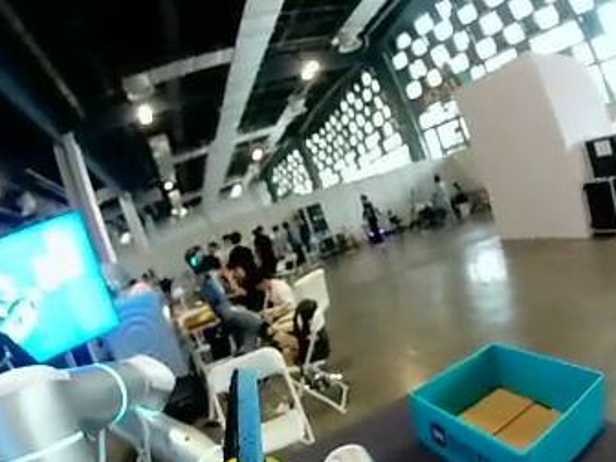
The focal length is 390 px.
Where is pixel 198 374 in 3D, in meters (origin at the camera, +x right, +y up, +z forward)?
(-1.054, -1.382, 3.450)

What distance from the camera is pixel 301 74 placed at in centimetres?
752.7

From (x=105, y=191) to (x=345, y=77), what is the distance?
580.1 cm

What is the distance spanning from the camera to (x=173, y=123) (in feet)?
24.43

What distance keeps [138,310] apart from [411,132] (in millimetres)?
6761

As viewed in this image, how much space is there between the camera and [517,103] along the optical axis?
4853mm

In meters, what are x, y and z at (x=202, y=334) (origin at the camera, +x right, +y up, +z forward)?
(-1.238, -1.203, 4.303)

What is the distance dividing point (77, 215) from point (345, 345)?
9.534 ft

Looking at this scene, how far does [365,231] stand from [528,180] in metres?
3.98

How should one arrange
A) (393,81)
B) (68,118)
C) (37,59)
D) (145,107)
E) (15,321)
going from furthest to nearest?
(393,81) → (145,107) → (68,118) → (37,59) → (15,321)

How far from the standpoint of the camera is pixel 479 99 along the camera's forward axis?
18.049 ft

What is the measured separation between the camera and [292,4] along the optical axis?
581.7 cm

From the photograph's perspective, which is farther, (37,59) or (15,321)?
(37,59)

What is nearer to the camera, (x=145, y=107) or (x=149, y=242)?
(x=145, y=107)

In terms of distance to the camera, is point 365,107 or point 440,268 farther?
point 365,107

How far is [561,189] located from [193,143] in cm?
697.7

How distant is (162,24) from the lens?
4890 millimetres

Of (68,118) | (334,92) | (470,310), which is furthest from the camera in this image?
(334,92)

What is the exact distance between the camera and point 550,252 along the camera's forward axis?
14.630 ft

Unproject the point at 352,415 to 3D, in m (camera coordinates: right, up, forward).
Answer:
(0.337, -1.242, 2.425)

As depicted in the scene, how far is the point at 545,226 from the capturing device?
509.4 centimetres

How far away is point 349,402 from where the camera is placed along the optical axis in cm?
263.5

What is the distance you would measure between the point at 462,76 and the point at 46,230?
283.46 inches
